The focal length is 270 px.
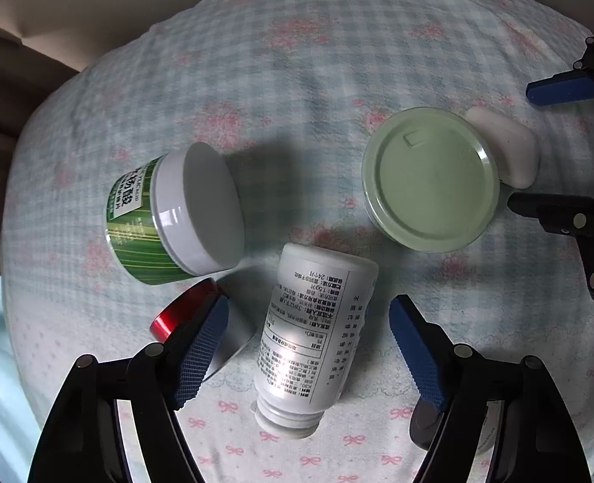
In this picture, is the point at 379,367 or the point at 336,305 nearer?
the point at 336,305

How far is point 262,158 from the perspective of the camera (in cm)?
16.0

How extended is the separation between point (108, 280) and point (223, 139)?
154mm

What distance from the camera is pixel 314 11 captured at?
0.155 meters

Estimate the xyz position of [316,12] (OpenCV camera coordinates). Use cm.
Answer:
(1.3, -18.3, 15.5)

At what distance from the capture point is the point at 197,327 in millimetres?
88

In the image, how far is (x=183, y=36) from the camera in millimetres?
182

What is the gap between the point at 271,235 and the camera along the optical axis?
159 mm

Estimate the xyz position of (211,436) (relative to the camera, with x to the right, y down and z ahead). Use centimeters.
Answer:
(-7.1, 15.9, 16.6)

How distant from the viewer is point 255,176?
161mm

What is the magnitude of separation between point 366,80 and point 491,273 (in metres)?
0.147

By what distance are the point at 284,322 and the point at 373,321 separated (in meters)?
0.061

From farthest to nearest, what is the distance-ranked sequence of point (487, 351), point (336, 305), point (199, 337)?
point (487, 351)
point (336, 305)
point (199, 337)

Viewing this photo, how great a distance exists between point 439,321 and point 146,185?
0.175 metres

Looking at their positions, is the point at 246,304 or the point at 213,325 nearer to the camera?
the point at 213,325

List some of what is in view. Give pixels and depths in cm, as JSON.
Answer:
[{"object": "white lid", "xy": [176, 215], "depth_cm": 10.3}, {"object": "pale green round tin", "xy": [433, 178], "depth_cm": 10.6}, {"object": "white pill bottle", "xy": [314, 336], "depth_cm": 11.0}]

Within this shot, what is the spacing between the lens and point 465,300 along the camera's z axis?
0.136 metres

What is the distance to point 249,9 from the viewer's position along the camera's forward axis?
0.168m
